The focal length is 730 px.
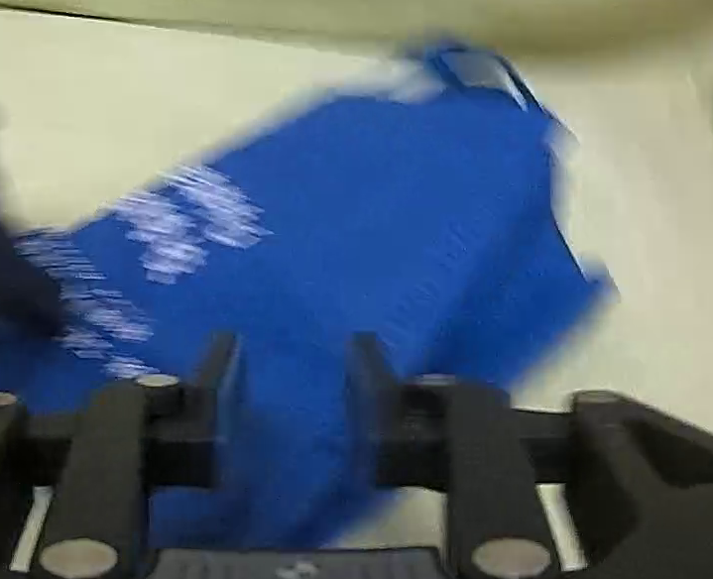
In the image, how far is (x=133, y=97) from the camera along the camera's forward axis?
40.9cm

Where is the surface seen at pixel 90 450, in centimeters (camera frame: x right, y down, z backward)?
(-2.9, 1.9, -7.9)

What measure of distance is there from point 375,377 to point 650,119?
473 mm

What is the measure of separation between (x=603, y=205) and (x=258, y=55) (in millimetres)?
250

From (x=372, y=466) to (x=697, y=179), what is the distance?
43.3cm

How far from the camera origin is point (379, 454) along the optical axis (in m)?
0.099

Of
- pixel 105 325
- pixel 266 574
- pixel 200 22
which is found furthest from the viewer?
pixel 200 22

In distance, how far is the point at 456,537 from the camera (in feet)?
0.218

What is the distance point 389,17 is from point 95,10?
0.238m

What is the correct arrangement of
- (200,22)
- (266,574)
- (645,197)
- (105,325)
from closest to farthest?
(266,574) → (105,325) → (645,197) → (200,22)

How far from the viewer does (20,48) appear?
450mm

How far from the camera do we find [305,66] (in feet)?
1.574

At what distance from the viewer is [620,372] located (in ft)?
0.944

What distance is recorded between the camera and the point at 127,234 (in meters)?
0.272

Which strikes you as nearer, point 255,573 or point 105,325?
point 255,573

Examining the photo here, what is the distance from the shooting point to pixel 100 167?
348 mm

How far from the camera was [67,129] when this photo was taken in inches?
14.65

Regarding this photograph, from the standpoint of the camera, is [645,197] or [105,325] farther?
[645,197]

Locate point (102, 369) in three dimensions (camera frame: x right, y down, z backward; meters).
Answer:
(-0.082, 0.028, -0.230)

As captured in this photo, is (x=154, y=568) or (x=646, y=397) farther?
(x=646, y=397)

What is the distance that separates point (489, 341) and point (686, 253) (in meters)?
0.170

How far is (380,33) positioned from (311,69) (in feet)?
0.335

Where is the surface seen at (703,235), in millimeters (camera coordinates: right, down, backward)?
(203, -25, -398)
